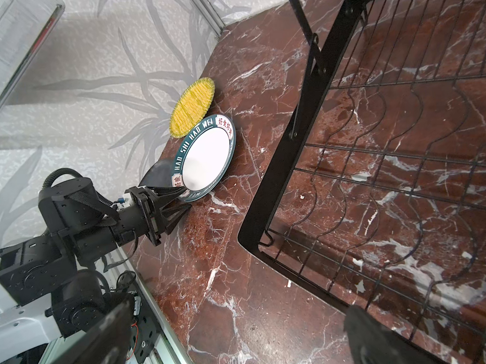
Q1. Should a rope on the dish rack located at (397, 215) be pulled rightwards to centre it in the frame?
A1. No

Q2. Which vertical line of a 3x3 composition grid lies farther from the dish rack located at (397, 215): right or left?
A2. Left

